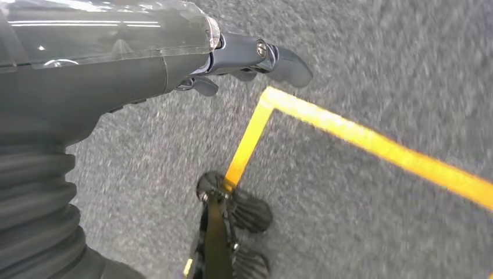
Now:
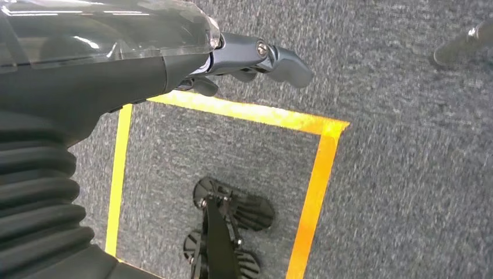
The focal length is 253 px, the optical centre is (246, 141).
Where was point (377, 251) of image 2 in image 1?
out of view
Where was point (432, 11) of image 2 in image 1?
out of view
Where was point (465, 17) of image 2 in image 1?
out of view
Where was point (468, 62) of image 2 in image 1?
out of view
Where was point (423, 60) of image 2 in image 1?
out of view
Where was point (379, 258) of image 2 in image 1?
out of view
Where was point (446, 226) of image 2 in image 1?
out of view
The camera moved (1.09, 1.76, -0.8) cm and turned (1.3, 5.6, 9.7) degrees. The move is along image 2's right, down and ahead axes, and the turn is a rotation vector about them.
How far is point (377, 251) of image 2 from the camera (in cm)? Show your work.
Same point in image 1: out of view, so can't triangulate
Depth ≈ 14.1 cm
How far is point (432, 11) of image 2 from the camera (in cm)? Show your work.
Same point in image 1: out of view, so can't triangulate
Depth ≈ 12.8 cm
